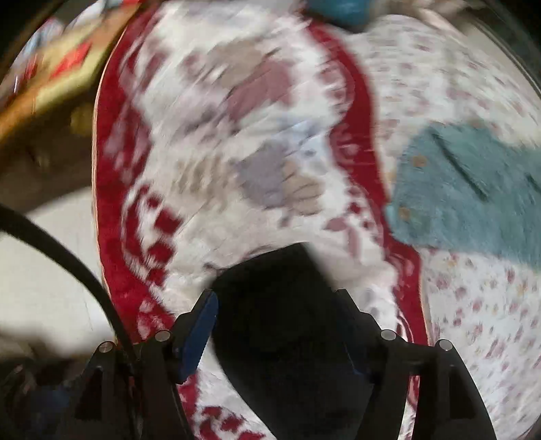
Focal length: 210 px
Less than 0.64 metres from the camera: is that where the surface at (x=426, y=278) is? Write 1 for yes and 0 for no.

1

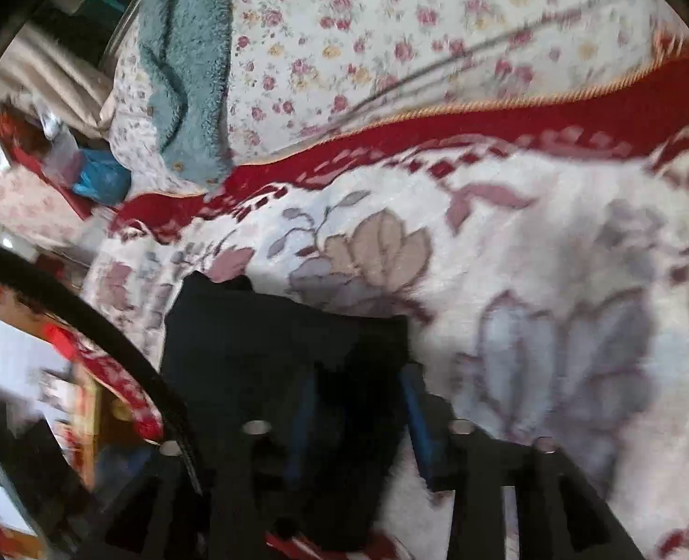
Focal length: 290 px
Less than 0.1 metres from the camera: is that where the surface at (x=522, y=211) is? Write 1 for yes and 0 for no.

0

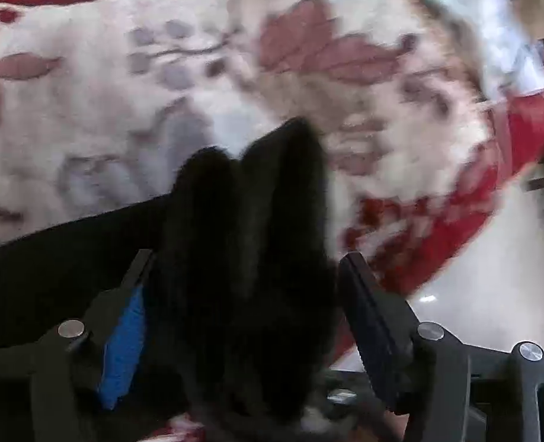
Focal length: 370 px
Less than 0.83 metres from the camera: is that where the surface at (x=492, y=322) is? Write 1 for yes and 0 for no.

0

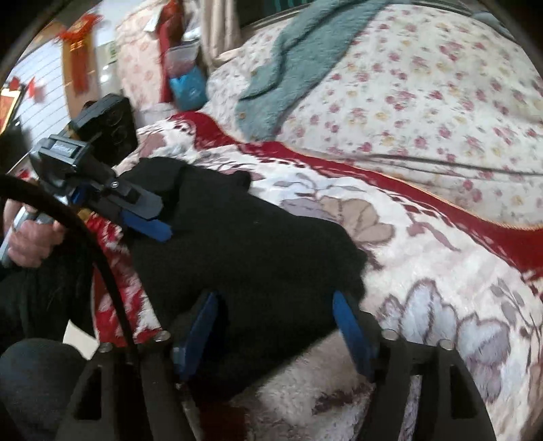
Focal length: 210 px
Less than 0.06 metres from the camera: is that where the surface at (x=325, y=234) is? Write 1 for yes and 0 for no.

0

